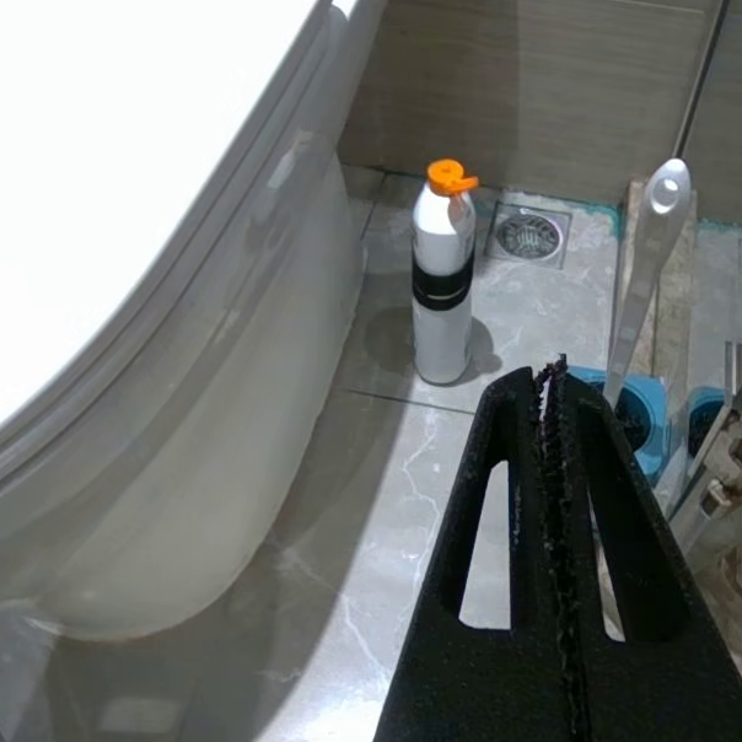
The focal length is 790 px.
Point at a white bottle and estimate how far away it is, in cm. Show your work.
Location: (444, 208)
Edges: (413, 270), (472, 273)
Span in pixels = sqrt((472 - 413)^2 + (273 - 270)^2) = 59 px
Physical span: about 5.1 cm
Distance from the camera = focal length * physical span / span in pixels = 790 * 5.1 / 59 = 68.3 cm
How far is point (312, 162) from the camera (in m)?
0.49
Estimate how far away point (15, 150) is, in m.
0.40
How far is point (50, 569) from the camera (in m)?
0.43
